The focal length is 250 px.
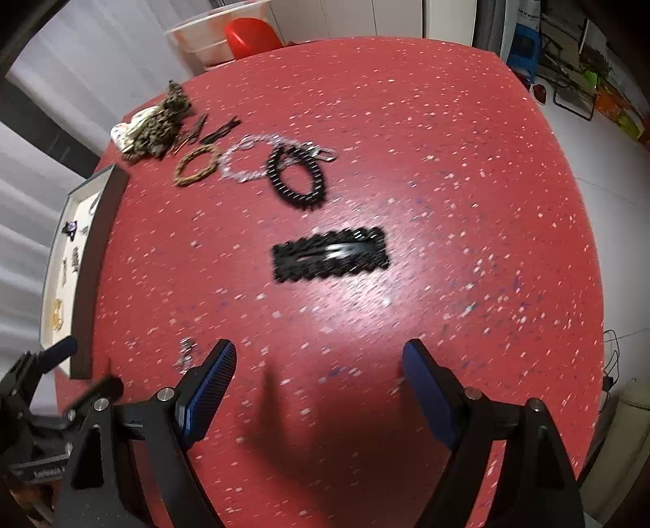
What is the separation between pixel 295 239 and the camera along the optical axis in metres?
0.18

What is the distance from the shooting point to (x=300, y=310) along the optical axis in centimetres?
16.5

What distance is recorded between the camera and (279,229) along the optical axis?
0.18 metres

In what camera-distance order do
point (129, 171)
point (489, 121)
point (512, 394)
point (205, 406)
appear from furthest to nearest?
point (129, 171) > point (489, 121) > point (512, 394) > point (205, 406)

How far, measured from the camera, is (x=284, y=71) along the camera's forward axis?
24.6 cm

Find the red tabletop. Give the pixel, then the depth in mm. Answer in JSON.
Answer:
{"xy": [447, 163], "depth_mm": 168}

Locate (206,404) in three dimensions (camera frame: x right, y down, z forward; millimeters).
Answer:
(-42, 48, 78)

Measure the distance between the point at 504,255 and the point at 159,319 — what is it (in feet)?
0.94

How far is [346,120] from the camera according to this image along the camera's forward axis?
0.20 meters

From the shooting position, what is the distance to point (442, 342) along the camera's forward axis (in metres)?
0.14

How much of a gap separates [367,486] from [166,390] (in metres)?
0.15

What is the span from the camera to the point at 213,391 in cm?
8.6

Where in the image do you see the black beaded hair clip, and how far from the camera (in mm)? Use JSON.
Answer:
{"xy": [330, 255], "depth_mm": 163}

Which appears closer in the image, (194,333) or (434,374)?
(434,374)

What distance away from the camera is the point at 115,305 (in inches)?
8.26

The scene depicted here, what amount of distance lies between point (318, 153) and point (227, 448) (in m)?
0.25

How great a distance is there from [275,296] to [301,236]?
0.05 meters

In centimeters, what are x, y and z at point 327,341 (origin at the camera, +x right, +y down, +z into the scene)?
(0.6, 4.1, 15.7)

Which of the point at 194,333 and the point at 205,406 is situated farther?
the point at 194,333
